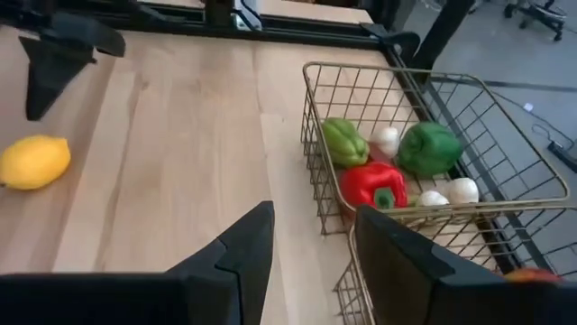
If someone named the wrong side of the lemon for the green fruit located at (347, 145) from the camera's view, which side would a correction say: left or right?
Right
Going to the lemon and then back again, does the gripper move rightward first, in the camera's view?
No
Would a sideways shift to the camera's left take the gripper away from or toward the green fruit located at (347, 145)?
Away from
